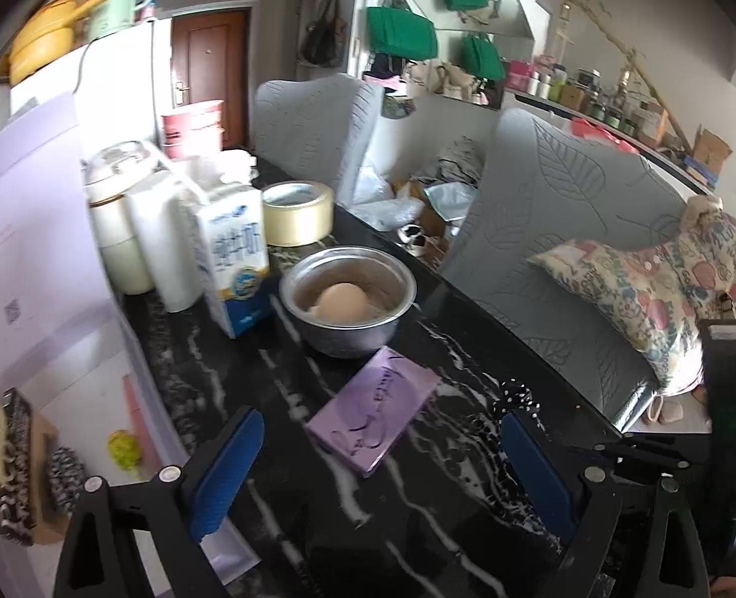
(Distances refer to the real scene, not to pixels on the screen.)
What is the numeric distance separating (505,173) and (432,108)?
6.372ft

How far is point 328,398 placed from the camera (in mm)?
216

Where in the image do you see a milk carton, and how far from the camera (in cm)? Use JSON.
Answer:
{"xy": [235, 263], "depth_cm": 21.4}

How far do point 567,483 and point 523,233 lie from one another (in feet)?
1.358

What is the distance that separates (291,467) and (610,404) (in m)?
0.407

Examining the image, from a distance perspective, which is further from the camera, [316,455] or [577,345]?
[577,345]

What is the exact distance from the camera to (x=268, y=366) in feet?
0.762

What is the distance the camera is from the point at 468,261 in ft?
1.541

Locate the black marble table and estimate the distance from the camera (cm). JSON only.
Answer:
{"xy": [330, 509], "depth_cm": 15.4}

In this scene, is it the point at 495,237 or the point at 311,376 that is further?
the point at 495,237

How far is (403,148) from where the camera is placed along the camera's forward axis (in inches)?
79.24

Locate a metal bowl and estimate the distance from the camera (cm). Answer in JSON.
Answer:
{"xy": [351, 341], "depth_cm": 21.3}

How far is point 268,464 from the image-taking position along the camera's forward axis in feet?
0.564

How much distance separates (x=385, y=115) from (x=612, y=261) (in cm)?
188.4

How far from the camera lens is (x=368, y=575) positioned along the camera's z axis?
4.84 inches

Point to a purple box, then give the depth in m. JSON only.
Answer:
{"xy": [375, 416], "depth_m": 0.190}

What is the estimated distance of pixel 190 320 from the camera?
26.1 centimetres

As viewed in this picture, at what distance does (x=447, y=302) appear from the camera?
307mm

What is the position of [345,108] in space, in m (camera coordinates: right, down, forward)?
(-0.041, -0.327, 0.452)

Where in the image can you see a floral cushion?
[671, 294]

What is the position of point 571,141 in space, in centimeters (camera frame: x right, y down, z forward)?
(30.5, -24.9, 34.9)

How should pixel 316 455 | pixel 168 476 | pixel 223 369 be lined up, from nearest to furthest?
1. pixel 168 476
2. pixel 316 455
3. pixel 223 369
